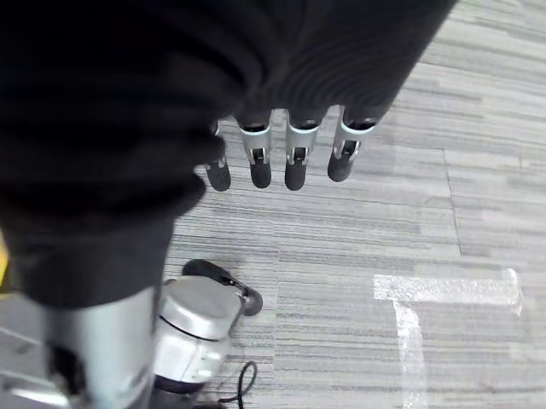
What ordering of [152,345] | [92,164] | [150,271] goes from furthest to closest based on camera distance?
1. [152,345]
2. [150,271]
3. [92,164]

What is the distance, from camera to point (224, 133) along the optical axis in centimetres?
64.1

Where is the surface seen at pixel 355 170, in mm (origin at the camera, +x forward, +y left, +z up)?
(663, -235, 116)

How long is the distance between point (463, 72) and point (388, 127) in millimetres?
297

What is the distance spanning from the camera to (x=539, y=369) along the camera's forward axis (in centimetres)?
59.8

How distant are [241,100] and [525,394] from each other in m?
0.887

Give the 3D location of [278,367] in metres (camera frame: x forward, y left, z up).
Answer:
(0.534, -0.036, -0.297)

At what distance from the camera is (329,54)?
0.232 ft

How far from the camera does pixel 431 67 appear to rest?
0.739 metres

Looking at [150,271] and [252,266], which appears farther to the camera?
[252,266]

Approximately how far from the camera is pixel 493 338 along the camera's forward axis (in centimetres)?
59.9

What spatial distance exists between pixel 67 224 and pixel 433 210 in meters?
0.768

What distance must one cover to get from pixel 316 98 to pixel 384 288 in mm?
605

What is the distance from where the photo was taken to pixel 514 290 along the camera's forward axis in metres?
0.638

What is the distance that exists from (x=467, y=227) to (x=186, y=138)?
0.802m

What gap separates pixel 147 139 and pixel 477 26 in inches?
44.04

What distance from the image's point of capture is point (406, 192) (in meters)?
0.664

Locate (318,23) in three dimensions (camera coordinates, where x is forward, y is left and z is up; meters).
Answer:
(0.062, -0.013, 0.045)

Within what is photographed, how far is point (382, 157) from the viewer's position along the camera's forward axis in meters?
0.680

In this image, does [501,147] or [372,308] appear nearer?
[372,308]

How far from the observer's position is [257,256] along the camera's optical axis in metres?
0.578

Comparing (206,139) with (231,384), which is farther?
(231,384)

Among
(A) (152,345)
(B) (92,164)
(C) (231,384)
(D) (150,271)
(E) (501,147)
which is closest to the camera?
(B) (92,164)
